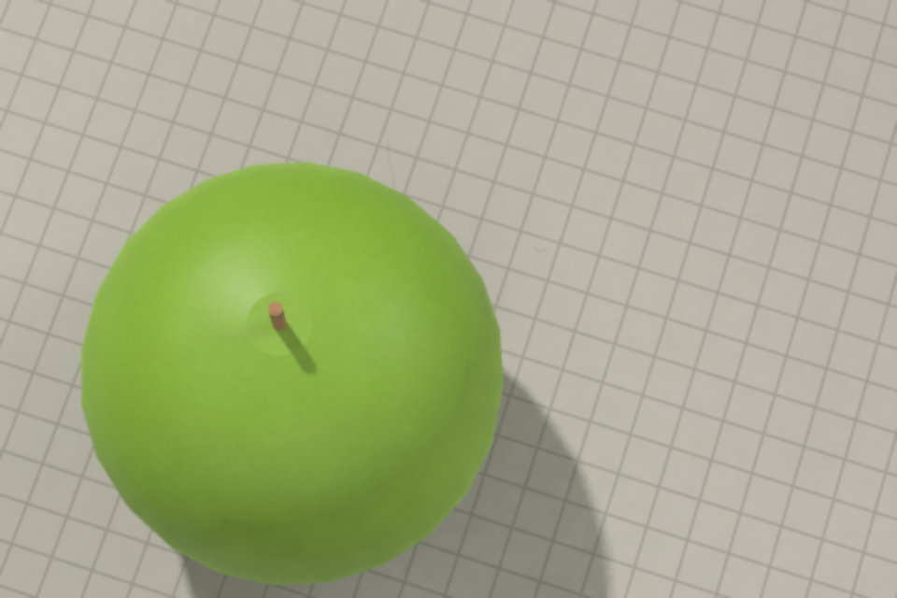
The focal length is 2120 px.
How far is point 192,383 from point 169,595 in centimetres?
7.7

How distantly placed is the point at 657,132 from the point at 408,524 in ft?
0.38

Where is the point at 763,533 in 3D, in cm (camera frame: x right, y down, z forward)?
(6.5, 4.8, 43.3)

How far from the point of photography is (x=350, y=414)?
368mm

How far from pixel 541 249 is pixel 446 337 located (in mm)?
75

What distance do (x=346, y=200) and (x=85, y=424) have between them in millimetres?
90

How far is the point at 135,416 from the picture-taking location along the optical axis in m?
0.38

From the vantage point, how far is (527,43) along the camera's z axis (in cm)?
46.2

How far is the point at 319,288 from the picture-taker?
1.217 ft

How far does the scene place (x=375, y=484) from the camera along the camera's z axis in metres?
0.37

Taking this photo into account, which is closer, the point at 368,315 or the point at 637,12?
the point at 368,315

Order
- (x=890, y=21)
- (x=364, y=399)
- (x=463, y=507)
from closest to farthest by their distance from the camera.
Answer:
1. (x=364, y=399)
2. (x=463, y=507)
3. (x=890, y=21)

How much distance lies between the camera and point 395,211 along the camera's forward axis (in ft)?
1.27

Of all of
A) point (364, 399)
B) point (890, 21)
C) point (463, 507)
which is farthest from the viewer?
point (890, 21)

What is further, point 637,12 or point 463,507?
point 637,12

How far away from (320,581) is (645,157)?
0.12 m

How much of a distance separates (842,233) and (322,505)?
14.1cm

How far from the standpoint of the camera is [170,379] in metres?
0.37

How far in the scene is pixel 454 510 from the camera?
434 millimetres

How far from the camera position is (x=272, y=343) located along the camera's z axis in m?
0.37

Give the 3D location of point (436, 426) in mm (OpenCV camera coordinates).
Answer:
(-2, 23, 377)

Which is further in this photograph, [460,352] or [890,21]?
[890,21]

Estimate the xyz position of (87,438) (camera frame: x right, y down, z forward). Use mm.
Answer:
(-75, 29, 438)
